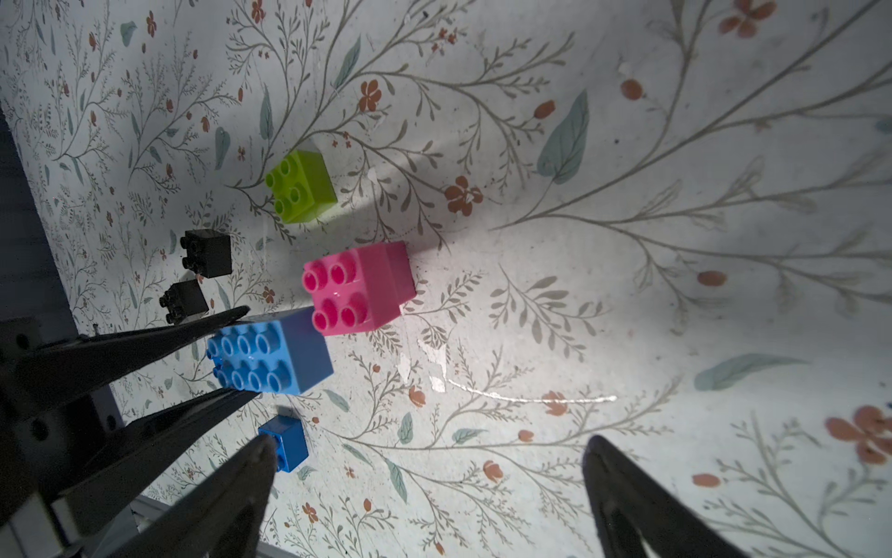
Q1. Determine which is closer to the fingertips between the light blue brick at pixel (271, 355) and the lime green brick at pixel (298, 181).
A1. the light blue brick

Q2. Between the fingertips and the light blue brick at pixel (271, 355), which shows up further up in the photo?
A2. the light blue brick at pixel (271, 355)

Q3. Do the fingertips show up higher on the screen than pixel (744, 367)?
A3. no

